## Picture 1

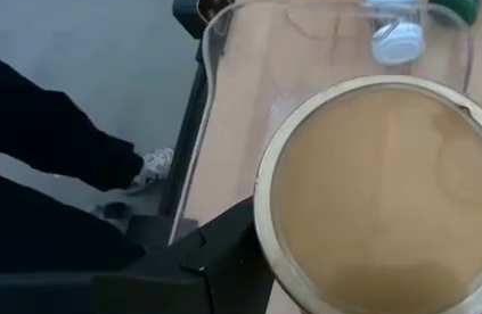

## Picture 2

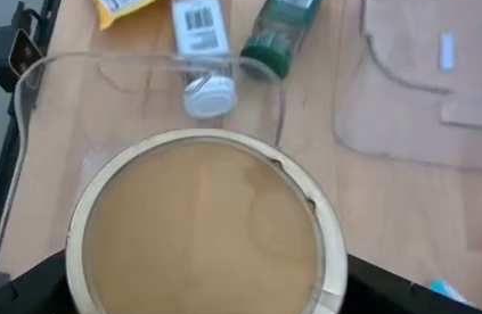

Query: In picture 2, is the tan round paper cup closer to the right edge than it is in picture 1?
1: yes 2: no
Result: 2
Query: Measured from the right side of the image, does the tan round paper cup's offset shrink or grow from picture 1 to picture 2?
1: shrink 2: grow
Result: 2
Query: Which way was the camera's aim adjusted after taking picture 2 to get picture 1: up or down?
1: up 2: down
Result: 2
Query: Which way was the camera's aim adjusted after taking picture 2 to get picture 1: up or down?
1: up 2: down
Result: 2
